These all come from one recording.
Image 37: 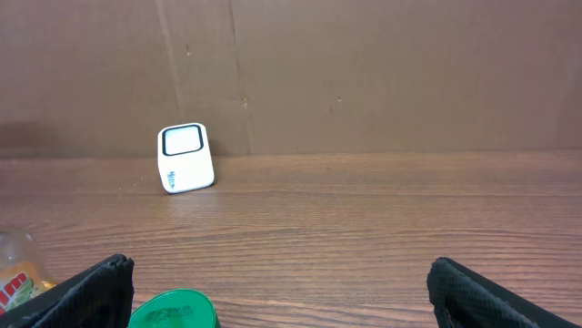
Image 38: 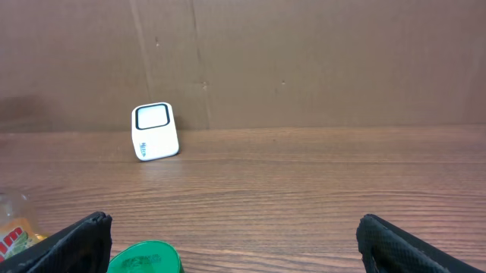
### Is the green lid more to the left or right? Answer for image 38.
left

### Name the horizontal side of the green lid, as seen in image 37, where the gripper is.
right

